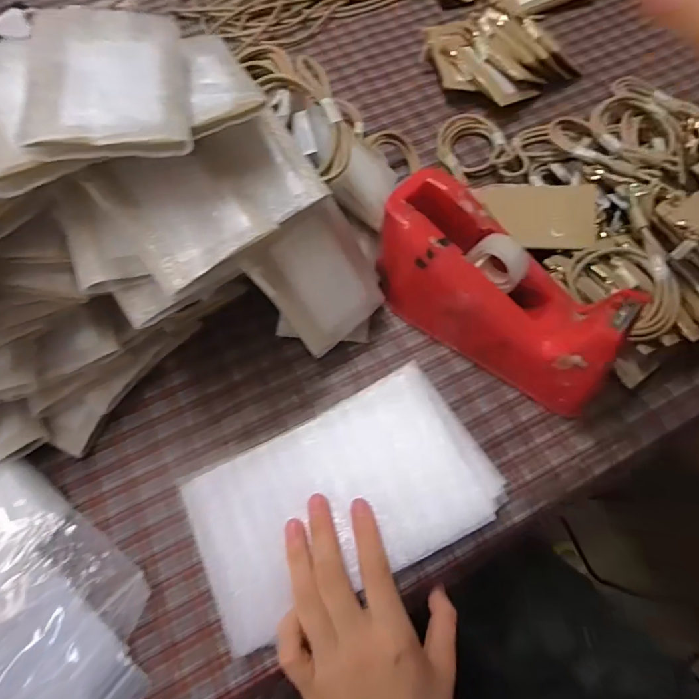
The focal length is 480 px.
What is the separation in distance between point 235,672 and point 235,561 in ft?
0.219

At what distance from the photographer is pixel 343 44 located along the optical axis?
607 mm

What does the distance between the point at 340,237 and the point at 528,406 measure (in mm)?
198

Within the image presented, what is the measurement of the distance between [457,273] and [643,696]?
1.304ft

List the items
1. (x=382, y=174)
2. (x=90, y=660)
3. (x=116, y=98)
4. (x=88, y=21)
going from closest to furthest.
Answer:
(x=116, y=98)
(x=88, y=21)
(x=90, y=660)
(x=382, y=174)

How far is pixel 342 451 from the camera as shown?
0.341m

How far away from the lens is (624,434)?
1.182 feet

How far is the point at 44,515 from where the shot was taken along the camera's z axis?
333 millimetres

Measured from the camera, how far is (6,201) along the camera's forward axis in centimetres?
26.2

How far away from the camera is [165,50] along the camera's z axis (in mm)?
273

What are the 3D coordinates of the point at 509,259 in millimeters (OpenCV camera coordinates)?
(115, -64, 337)

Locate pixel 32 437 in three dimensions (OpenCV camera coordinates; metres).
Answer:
(-0.233, 0.065, 0.357)

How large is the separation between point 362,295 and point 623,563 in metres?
0.780

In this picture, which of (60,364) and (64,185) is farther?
(60,364)

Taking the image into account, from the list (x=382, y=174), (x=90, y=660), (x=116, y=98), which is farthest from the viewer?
(x=382, y=174)

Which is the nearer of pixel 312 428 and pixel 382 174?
pixel 312 428

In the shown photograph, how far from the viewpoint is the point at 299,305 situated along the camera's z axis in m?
0.363

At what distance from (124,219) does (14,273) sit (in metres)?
0.073

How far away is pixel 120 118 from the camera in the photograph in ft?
0.780

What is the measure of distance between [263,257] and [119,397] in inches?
6.37

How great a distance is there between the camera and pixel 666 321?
356 mm

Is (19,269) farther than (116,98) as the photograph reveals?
Yes

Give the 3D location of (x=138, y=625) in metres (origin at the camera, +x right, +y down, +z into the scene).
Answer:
(-0.137, 0.180, 0.316)
